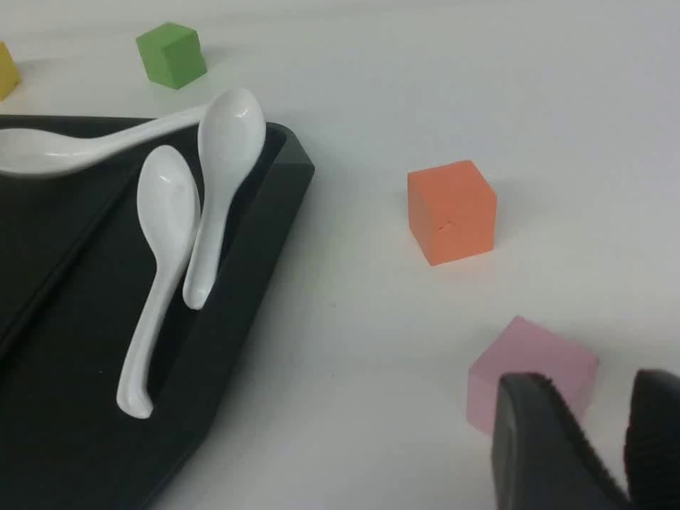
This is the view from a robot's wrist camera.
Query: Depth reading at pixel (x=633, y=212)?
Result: 339 mm.
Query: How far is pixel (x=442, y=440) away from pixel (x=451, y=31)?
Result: 354 mm.
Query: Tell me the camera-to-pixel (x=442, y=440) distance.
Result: 263 mm.
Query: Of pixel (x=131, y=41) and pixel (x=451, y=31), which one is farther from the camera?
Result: Pixel (x=131, y=41).
